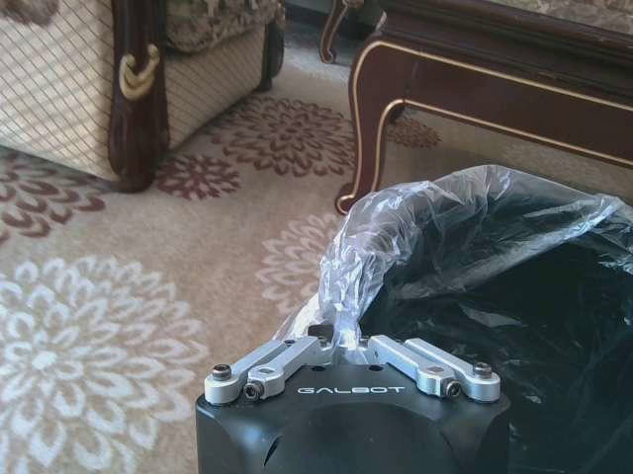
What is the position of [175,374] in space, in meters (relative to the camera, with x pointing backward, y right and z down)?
(-0.592, -0.217, 0.202)

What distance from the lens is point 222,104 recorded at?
1203 mm

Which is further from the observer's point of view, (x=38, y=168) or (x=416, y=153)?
(x=416, y=153)

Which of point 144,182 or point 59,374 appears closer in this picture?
point 59,374

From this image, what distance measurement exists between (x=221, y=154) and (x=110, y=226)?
407 mm

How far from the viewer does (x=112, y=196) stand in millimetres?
887

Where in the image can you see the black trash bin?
(514, 316)

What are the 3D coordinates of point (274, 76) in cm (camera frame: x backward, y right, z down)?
(-152.6, -17.0, -65.5)

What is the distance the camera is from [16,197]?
0.822 meters

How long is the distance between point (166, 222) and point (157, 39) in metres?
0.375

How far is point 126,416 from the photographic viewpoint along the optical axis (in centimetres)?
53.3

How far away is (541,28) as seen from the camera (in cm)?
63.5

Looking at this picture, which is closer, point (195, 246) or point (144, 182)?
point (195, 246)

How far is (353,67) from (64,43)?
536mm

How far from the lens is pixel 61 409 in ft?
1.723

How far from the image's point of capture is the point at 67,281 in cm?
68.5

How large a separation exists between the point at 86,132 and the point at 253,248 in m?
0.399

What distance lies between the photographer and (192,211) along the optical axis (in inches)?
35.35
